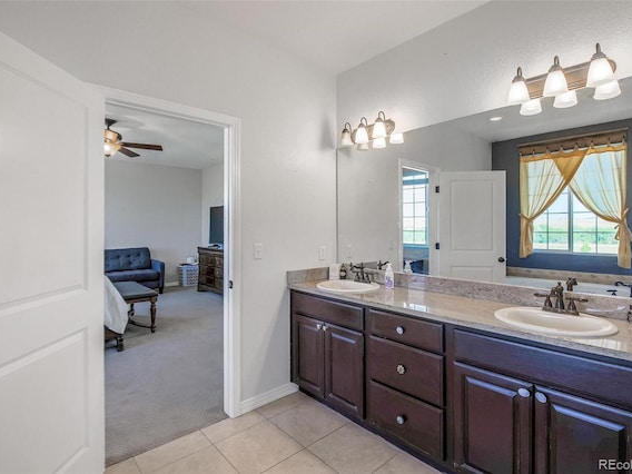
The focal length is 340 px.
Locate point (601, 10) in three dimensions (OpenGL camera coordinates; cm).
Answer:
(141, 112, -167)

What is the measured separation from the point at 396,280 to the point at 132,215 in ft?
20.0

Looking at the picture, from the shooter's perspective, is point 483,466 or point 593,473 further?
point 483,466

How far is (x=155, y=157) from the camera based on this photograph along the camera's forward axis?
645 cm

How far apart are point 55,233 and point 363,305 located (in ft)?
5.37

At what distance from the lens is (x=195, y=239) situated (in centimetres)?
771

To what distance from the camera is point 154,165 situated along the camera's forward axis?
23.2 ft

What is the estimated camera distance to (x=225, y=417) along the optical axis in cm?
234

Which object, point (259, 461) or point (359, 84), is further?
point (359, 84)

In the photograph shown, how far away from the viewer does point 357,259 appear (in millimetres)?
2878

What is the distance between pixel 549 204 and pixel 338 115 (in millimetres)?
1791

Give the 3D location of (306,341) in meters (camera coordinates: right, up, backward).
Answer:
(-0.07, -0.78, -2.52)

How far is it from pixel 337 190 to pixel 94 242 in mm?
1890

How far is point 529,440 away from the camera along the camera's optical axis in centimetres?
142

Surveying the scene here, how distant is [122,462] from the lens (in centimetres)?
187

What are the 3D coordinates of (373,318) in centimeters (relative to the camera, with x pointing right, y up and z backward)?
(35, -49, -203)

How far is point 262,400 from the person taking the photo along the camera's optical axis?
2498 millimetres

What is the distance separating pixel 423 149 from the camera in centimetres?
245

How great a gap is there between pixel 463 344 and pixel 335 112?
7.18 ft

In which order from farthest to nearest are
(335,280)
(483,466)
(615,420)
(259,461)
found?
1. (335,280)
2. (259,461)
3. (483,466)
4. (615,420)

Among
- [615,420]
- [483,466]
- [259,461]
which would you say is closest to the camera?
[615,420]

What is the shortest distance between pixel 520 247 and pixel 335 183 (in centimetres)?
153
